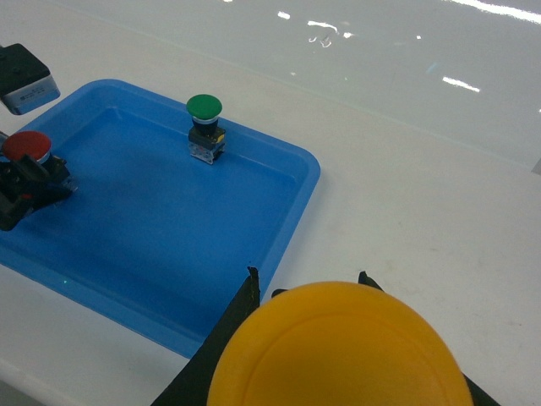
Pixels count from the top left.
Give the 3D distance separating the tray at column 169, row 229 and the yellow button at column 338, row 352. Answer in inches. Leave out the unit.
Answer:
12.3
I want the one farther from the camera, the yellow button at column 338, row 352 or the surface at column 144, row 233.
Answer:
surface at column 144, row 233
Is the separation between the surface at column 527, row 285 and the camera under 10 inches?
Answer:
no
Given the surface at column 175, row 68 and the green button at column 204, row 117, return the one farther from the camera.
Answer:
surface at column 175, row 68
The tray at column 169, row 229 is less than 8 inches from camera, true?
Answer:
no
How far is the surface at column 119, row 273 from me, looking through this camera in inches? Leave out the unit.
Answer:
12.5
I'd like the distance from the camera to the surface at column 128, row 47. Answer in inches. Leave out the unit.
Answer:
22.0
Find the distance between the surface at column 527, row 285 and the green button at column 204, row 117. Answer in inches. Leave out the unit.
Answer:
15.6
